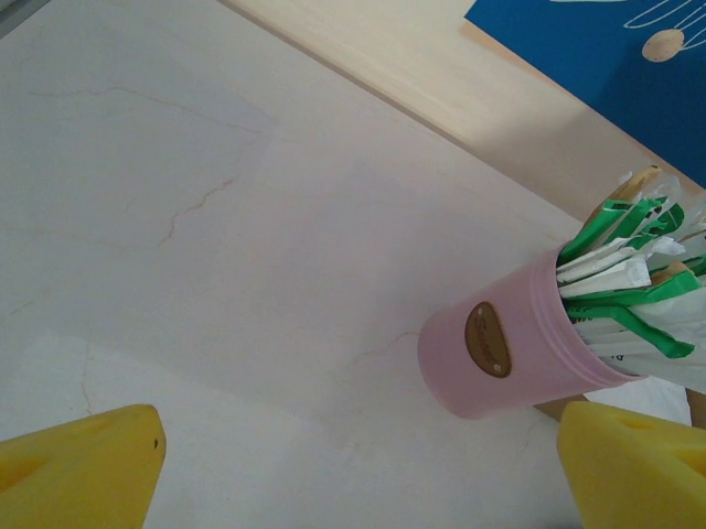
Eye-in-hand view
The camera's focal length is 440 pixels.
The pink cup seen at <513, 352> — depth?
0.306 meters
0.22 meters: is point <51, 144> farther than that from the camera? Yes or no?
yes
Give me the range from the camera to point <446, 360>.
0.362 meters
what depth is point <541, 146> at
0.570 meters
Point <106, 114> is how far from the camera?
0.356 meters
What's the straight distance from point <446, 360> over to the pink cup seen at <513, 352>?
0.069 meters
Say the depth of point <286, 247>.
0.380 meters
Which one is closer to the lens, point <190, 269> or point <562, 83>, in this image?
point <190, 269>
